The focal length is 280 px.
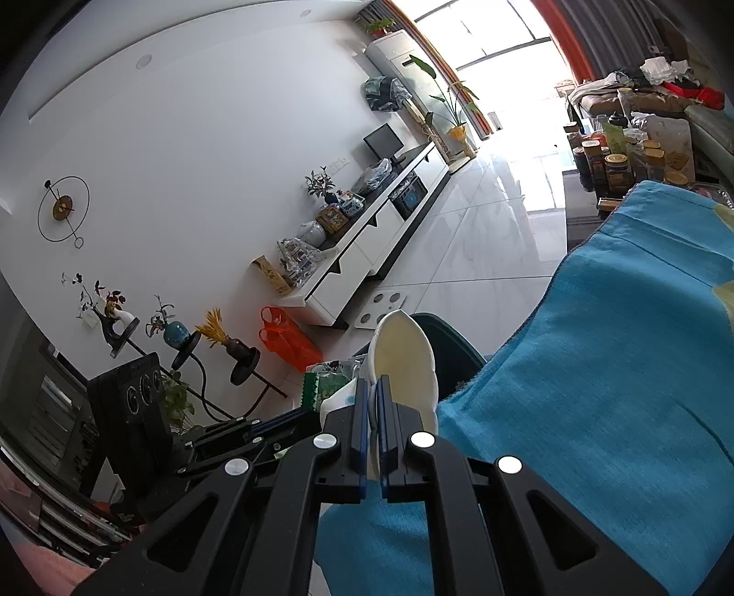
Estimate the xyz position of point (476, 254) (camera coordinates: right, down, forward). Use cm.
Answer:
(50.5, -30.0, 125.7)

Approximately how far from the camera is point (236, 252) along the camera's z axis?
52.34 inches

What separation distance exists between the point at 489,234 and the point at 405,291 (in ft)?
1.718

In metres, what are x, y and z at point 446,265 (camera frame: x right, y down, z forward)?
(0.375, -0.254, 1.342)

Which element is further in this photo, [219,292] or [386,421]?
[219,292]

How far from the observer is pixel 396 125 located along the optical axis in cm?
204.8

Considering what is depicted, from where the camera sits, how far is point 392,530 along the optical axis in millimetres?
113

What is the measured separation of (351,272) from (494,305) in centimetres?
77.5

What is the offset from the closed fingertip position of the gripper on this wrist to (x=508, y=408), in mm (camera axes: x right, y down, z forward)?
(70, 11, -1)

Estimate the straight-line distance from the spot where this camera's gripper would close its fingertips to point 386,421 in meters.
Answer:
0.038

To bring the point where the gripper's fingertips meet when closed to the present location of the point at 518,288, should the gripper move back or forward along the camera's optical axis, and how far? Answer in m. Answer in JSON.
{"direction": "forward", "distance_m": 0.838}

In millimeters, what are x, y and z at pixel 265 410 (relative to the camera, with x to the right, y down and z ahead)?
(-548, 488, 1353)

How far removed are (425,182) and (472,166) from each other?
54.3cm

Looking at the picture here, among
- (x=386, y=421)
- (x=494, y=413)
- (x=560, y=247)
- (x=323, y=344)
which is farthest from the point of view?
(x=323, y=344)

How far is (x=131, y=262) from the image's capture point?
0.988m

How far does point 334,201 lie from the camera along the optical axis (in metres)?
1.612

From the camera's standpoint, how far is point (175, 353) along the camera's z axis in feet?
3.626

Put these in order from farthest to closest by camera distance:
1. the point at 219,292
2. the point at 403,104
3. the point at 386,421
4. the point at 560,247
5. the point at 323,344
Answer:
1. the point at 403,104
2. the point at 323,344
3. the point at 219,292
4. the point at 560,247
5. the point at 386,421

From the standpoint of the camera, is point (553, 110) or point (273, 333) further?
point (553, 110)

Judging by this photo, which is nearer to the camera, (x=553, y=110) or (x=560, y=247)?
(x=560, y=247)

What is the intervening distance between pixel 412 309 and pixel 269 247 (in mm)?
836

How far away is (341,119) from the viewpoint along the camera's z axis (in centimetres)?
170.3

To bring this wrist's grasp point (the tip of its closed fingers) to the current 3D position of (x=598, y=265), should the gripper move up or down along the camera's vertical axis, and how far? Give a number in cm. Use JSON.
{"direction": "up", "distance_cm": 6.9}

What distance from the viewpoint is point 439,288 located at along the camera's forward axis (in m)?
1.258

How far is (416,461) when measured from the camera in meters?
0.074

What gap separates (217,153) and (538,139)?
235.3cm

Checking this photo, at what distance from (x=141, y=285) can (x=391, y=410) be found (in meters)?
1.457
